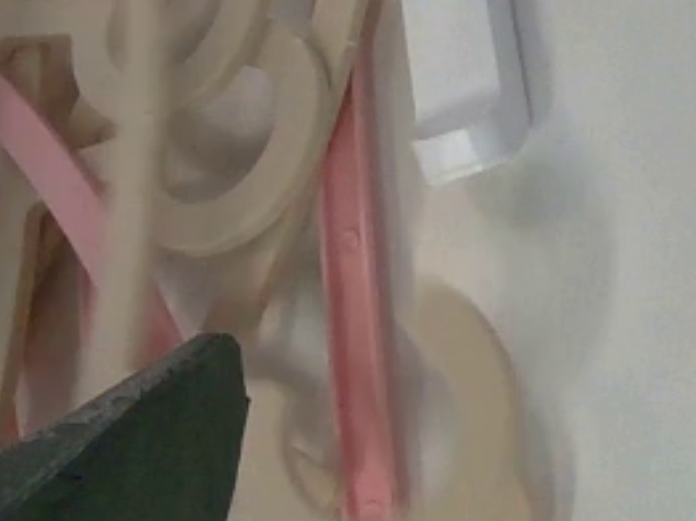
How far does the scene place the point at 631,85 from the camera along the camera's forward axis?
321mm

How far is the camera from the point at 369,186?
347mm

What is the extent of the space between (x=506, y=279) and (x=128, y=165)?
0.417 ft

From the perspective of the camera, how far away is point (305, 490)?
0.33 m

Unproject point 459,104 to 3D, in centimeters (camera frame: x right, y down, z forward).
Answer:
(3.3, -4.5, 32.6)

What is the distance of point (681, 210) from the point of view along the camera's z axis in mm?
303

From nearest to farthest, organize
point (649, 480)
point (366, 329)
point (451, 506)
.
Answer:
point (649, 480), point (451, 506), point (366, 329)

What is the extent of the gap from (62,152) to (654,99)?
185 mm

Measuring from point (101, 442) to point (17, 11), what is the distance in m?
0.35

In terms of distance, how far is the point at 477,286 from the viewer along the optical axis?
1.075 feet

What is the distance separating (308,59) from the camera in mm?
352

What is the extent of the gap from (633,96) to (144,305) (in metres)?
0.16

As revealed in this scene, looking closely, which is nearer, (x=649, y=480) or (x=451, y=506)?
(x=649, y=480)

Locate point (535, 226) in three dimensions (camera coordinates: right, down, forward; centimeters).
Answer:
(5.4, -1.0, 32.3)

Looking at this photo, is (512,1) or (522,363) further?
(512,1)

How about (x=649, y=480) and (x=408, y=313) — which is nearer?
(x=649, y=480)

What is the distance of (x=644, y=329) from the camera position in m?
0.30

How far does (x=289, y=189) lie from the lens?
13.49 inches

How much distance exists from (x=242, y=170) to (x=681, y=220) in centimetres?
14.5

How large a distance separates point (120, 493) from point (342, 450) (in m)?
0.22

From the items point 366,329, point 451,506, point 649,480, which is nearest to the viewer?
point 649,480

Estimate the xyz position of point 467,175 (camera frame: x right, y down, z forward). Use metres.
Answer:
(0.036, -0.025, 0.339)

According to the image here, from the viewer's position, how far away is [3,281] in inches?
15.43
